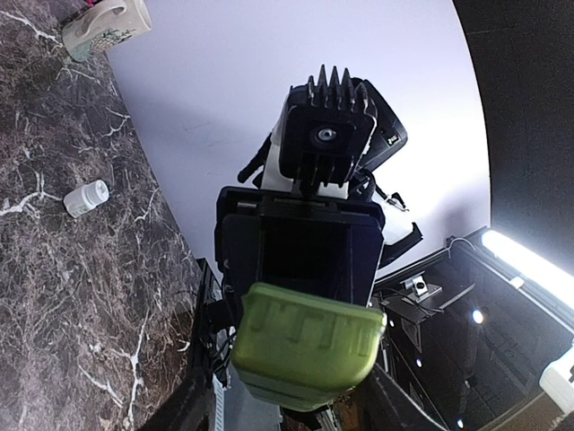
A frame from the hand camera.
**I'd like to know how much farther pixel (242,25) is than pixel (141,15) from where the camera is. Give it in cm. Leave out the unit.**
27

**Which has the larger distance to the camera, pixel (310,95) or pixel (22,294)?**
pixel (22,294)

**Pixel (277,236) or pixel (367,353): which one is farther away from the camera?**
pixel (277,236)

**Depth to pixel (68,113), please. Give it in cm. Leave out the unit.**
35

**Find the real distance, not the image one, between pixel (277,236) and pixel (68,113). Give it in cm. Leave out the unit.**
38

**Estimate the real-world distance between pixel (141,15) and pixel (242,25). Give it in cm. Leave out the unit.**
33

